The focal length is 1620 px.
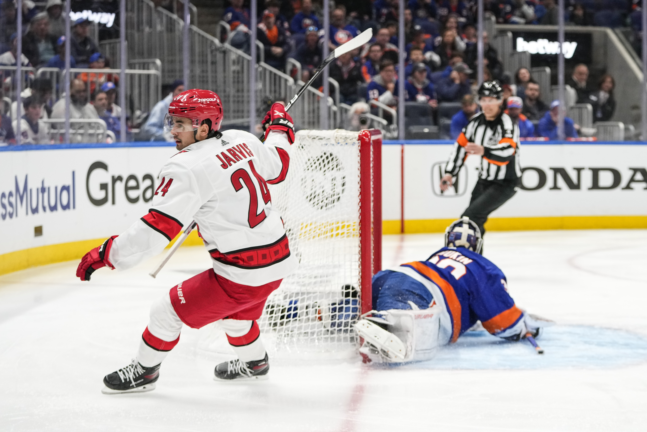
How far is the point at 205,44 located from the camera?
1466cm

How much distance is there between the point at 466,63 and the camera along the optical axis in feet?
53.9

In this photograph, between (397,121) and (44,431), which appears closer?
(44,431)

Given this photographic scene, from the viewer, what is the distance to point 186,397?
589 cm

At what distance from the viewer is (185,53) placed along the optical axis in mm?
14375

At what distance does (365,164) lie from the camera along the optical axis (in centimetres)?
705

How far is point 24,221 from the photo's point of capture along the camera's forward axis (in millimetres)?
11180

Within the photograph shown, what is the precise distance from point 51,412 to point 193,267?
6.41m

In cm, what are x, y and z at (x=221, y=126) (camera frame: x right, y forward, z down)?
(-91, 1446, -80)

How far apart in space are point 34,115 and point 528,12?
24.0 feet

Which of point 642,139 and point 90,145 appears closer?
point 90,145

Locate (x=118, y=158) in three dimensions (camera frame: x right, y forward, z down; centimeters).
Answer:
(-164, 1297, -46)

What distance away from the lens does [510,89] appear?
16141mm

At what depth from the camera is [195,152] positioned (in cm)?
535

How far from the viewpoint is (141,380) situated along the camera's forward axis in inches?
232

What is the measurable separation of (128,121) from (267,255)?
8153mm

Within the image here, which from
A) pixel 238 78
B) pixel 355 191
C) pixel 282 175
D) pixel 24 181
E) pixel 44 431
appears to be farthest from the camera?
pixel 238 78

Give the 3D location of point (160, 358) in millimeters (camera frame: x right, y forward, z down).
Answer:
(-587, 5828, 511)

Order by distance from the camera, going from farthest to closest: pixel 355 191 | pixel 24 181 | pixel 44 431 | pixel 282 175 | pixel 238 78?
pixel 238 78 > pixel 24 181 > pixel 355 191 > pixel 282 175 > pixel 44 431

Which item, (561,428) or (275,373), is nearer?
(561,428)

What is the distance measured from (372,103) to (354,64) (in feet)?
1.87

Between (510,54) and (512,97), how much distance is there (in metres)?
1.24

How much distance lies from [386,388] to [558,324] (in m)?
2.38
